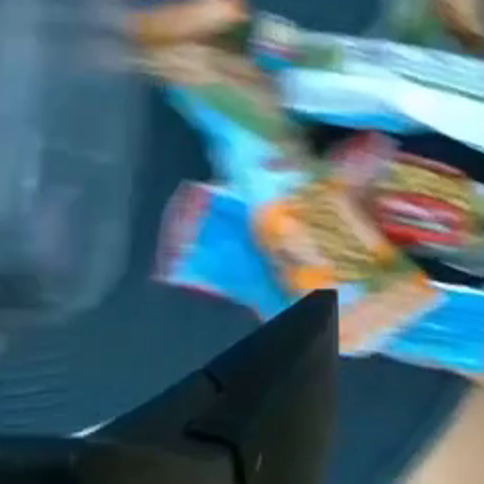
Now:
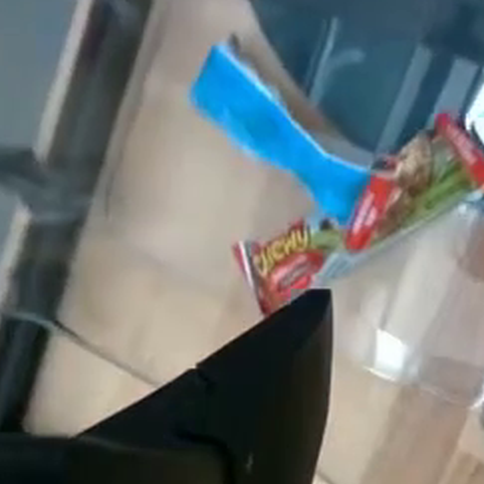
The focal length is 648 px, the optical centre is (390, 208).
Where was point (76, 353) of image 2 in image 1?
out of view
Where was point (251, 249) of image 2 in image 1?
out of view
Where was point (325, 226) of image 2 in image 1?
out of view
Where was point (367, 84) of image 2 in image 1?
out of view
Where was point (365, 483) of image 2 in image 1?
out of view
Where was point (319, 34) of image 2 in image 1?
out of view
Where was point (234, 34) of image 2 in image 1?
out of view
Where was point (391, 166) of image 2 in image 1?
out of view
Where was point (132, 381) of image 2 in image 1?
out of view
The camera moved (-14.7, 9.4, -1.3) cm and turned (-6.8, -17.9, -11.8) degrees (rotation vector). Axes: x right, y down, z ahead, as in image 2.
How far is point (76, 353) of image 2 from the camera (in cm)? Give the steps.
Match in image 1: out of view, so can't triangulate
Estimated depth ~ 34.5 cm
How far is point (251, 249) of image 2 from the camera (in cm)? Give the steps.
Match in image 1: out of view, so can't triangulate
Estimated depth ~ 29.6 cm
